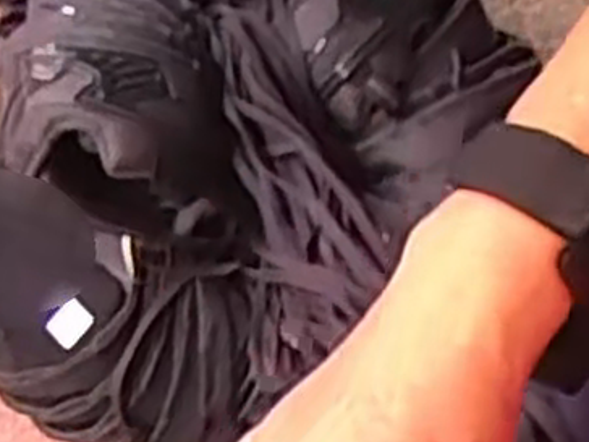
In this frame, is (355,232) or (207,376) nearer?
(355,232)

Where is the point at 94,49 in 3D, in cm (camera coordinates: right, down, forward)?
(-11.6, -10.0, 70.5)

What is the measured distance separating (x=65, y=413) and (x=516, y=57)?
1.238 feet

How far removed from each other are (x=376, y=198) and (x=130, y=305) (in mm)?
168

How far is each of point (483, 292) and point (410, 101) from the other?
47.0 cm

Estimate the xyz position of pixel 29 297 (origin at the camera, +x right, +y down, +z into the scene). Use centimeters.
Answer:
(-18.3, 5.3, 82.5)

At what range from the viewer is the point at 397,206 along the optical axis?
0.746 meters

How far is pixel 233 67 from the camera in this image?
0.754 meters

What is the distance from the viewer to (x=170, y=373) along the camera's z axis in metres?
0.747

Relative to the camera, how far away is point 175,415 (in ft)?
2.456

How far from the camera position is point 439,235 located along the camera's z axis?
0.334m

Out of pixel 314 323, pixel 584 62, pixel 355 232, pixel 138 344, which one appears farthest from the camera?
pixel 138 344

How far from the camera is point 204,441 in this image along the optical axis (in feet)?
2.481

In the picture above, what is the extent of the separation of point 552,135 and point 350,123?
458 millimetres

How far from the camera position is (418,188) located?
2.443ft

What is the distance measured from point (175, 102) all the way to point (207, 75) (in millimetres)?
39

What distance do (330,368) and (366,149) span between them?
1.408 feet

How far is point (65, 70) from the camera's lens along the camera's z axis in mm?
702

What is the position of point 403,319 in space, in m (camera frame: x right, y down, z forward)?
(0.030, 0.027, 0.328)

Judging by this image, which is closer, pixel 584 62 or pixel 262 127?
pixel 584 62

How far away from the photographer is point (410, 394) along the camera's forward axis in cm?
32.1

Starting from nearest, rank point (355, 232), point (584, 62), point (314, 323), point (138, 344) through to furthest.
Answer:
point (584, 62) → point (314, 323) → point (355, 232) → point (138, 344)

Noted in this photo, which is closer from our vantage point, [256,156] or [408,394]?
[408,394]
